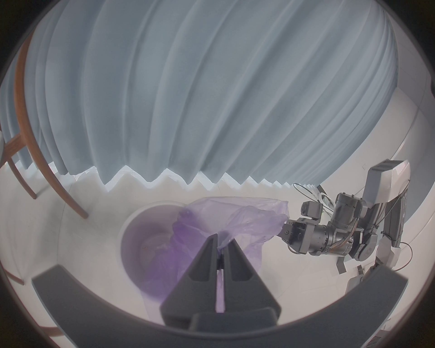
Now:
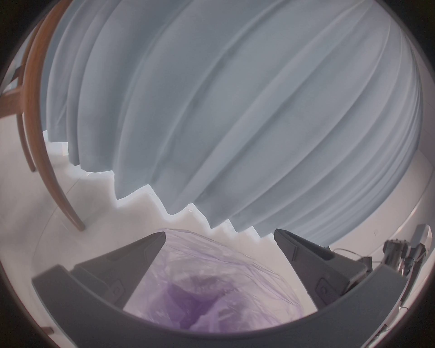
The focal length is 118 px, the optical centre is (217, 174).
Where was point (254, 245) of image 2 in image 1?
[235, 191]
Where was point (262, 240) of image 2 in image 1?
[243, 185]
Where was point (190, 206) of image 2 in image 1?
[166, 171]
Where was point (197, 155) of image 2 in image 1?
[145, 125]
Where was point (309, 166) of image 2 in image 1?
[253, 105]
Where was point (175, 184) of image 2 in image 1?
[141, 154]
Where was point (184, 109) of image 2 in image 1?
[125, 95]
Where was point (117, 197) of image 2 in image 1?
[104, 183]
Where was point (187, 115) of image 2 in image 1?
[129, 99]
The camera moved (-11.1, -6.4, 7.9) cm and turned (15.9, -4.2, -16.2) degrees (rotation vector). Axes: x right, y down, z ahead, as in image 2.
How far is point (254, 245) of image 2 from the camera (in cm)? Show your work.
Same point in image 1: (235, 191)
Lens distortion: too large to triangulate
Depth ≈ 61.3 cm
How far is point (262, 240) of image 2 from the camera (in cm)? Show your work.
Same point in image 1: (243, 185)
Lens distortion: too large to triangulate
Depth ≈ 68.5 cm
